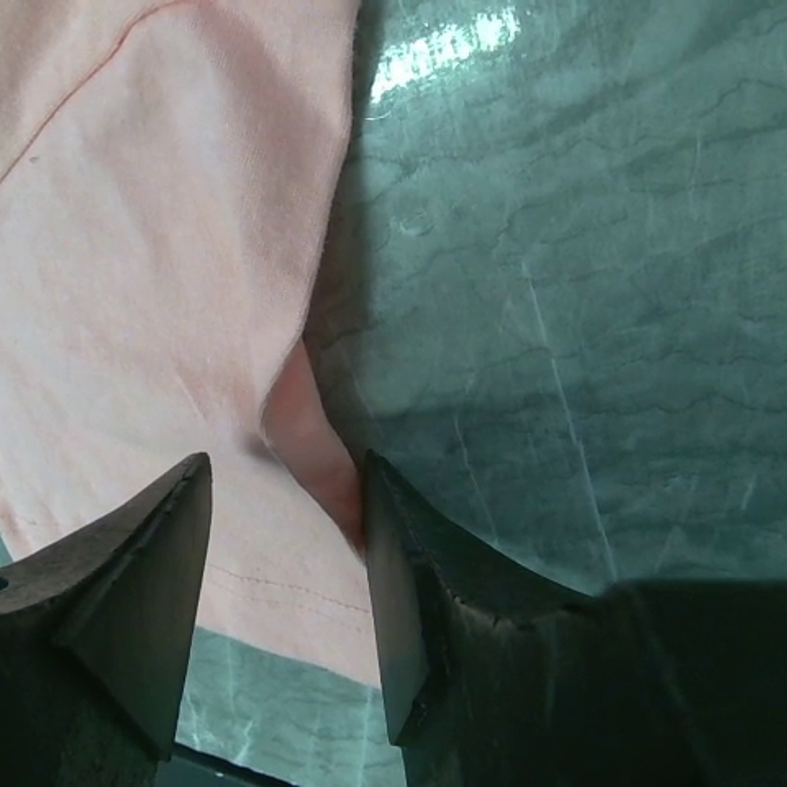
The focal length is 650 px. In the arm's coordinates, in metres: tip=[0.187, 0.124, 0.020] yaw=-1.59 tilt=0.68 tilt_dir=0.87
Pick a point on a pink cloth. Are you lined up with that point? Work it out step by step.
Pink cloth: pixel (53, 204)
Spot straight below the gripper: (290, 465)
Offset right in the picture ~ -0.081 m
Offset up in the picture ~ 0.051 m
Picture right, in the arm's axes = (cos(yaw), sin(yaw)) = (cos(-1.59), sin(-1.59)) = (-0.019, -1.000)
Picture up, in the arm's axes = (-sin(yaw), cos(yaw)) = (1.000, -0.019)
Move = offset right * picture right + offset up * picture up = -0.081 * (-0.019, -1.000) + 0.051 * (1.000, -0.019) = (0.053, 0.080) m
New position = tip + move = (0.187, 0.124) + (0.053, 0.080) = (0.240, 0.204) m
Length of the move = sqrt(0.053**2 + 0.080**2) = 0.096 m
Lined up (within 0.02 m)? 0.096 >= 0.02, so no
